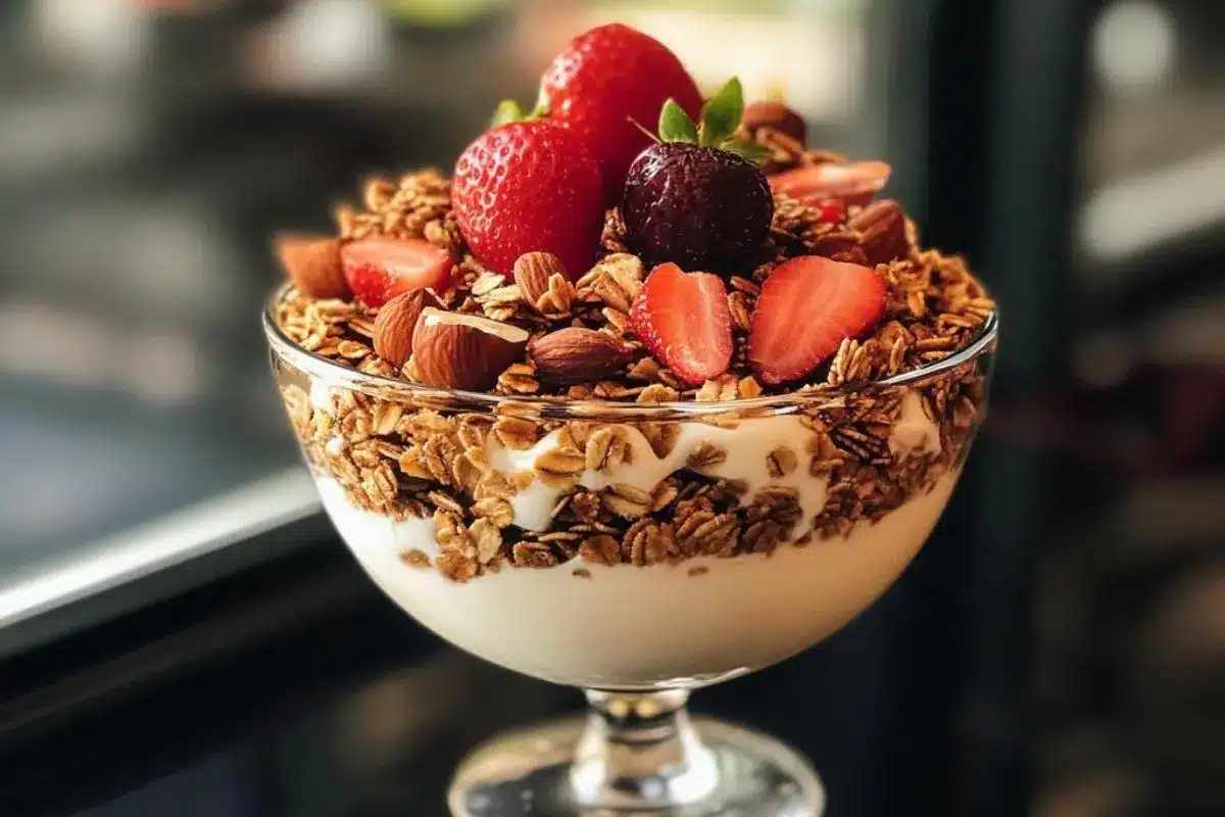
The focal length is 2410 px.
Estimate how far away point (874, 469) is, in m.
0.433
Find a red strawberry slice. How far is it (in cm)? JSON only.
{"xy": [810, 315], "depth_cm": 43.6}
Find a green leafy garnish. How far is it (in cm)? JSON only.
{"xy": [711, 124], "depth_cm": 47.0}
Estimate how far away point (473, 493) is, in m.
0.423
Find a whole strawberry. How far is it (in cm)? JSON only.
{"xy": [697, 192], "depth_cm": 43.7}
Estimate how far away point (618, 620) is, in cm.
43.9
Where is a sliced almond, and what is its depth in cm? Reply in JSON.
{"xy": [463, 349], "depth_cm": 42.4}
